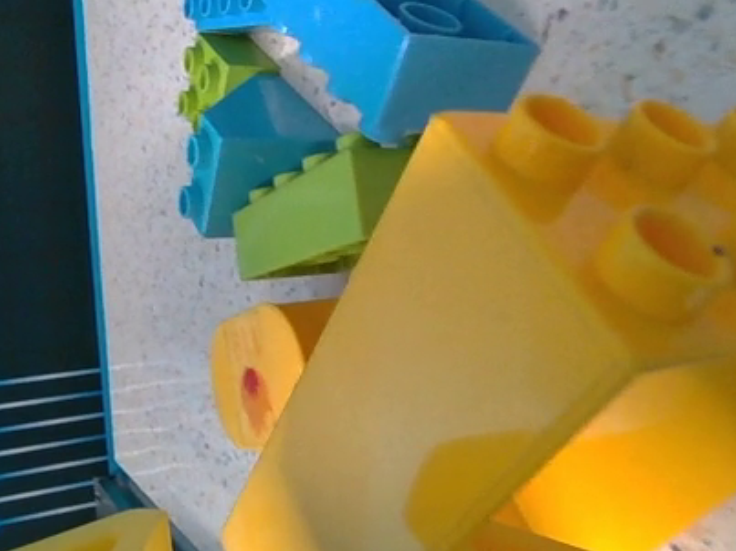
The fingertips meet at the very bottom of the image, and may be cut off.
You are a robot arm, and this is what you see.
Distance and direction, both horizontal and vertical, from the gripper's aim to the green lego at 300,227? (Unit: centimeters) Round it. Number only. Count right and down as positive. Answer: 0, -1
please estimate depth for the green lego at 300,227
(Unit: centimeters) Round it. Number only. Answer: 17
